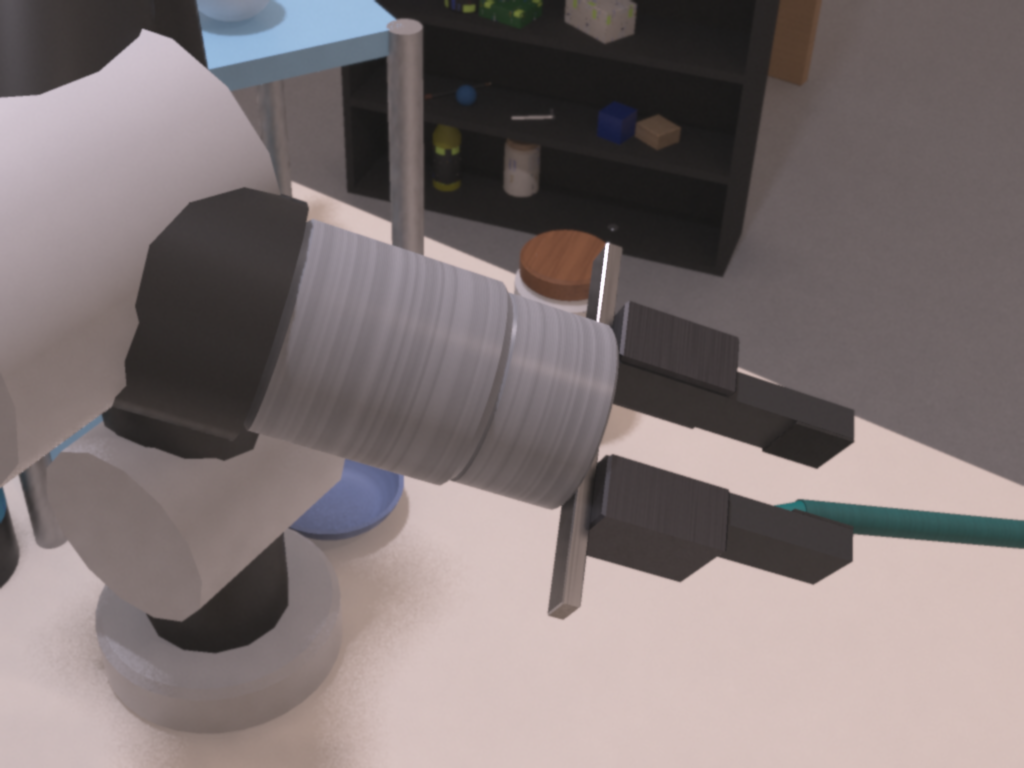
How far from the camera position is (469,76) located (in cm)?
279.4

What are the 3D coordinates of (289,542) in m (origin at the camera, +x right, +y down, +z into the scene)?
(-0.124, 0.089, 0.779)

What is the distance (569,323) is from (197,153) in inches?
4.78

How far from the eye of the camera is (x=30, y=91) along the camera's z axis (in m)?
0.378

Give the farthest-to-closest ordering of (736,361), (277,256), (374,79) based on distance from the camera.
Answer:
(374,79) → (736,361) → (277,256)

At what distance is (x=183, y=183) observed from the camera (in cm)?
38.7

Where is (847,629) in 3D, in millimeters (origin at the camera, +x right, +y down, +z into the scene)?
(190, 139, 789)

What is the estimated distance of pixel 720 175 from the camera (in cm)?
253.9

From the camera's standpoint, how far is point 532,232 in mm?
2759

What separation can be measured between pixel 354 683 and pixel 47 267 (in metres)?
0.439

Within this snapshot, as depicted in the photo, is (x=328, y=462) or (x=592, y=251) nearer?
(x=328, y=462)

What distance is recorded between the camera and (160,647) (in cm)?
71.8

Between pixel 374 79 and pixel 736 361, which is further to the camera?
pixel 374 79

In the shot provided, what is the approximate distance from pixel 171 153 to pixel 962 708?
54.9cm

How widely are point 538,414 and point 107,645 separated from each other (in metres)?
0.396

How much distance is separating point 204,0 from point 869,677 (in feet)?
1.663

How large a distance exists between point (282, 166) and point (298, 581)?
0.363m

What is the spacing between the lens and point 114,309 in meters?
0.372

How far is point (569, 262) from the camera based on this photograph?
32.59 inches

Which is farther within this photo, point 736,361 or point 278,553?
point 278,553

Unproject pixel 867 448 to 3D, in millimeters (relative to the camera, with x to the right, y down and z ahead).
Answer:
(232, 42, 910)

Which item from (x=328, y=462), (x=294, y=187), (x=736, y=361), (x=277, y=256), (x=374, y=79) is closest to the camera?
(x=277, y=256)

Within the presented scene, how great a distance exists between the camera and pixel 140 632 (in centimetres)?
72.6
